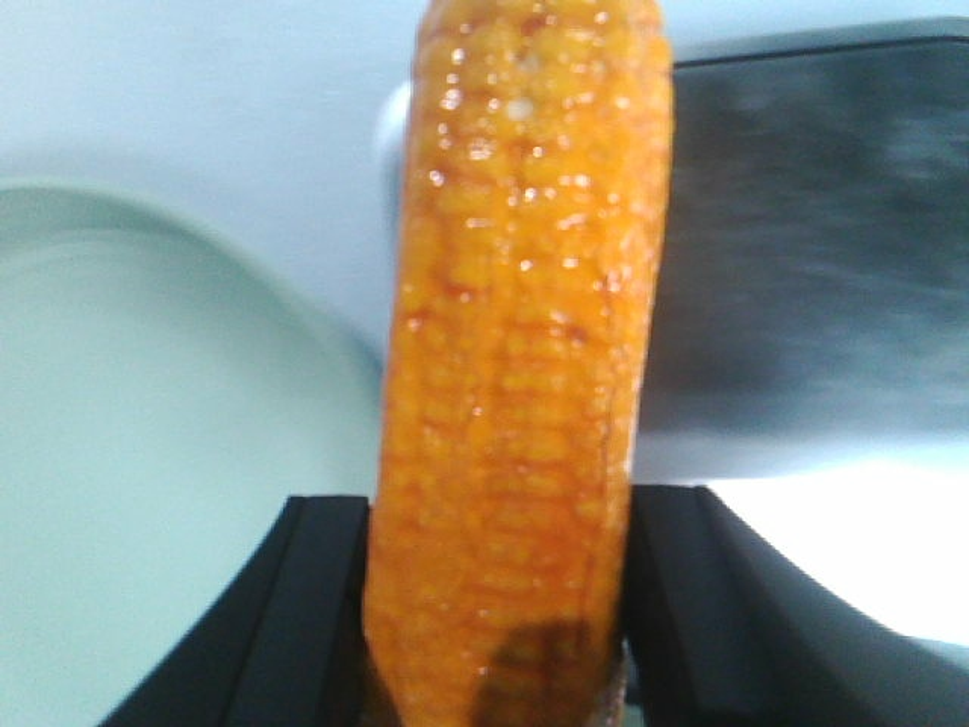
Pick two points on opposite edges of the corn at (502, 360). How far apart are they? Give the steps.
Actual span ≈ 3.2 cm
Opposite edges: (390, 350), (641, 373)
Apparent span = √((641 - 390)² + (373 - 350)²) = 252 px
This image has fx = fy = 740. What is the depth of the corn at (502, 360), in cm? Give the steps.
Depth = focal length · actual span / apparent span = 740 · 3.2 / 252 = 9.4 cm
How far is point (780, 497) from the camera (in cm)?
16.6
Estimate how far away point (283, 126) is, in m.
0.211
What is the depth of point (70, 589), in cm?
22.7
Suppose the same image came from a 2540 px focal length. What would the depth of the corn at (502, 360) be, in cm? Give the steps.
Depth = focal length · actual span / apparent span = 2540 · 3.2 / 252 = 32.3 cm
